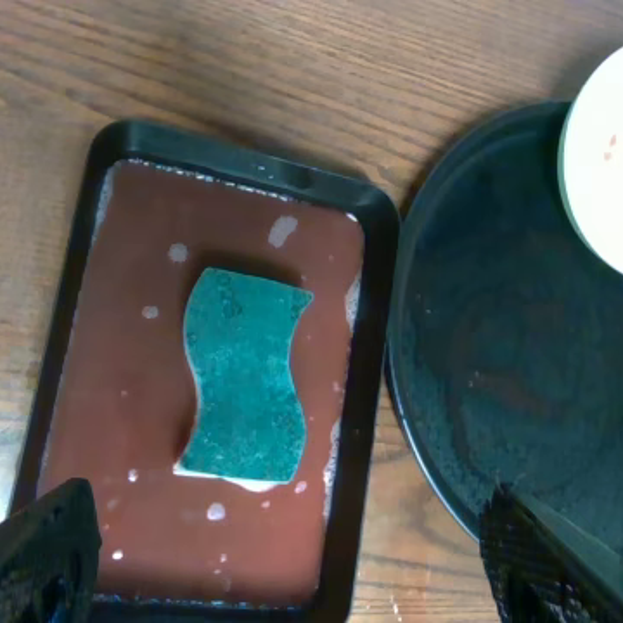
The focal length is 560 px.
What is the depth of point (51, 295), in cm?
32.4
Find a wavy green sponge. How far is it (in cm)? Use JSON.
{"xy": [243, 372], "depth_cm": 32.2}
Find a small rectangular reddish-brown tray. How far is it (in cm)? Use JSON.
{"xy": [123, 348], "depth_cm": 33.0}
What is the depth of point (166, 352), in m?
0.34
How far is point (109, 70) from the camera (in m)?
0.35
